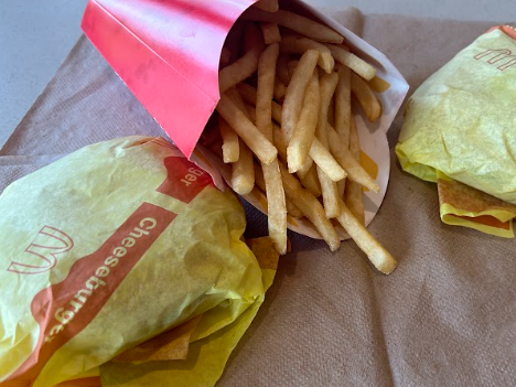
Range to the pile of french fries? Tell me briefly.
Looks like 10.5 in.
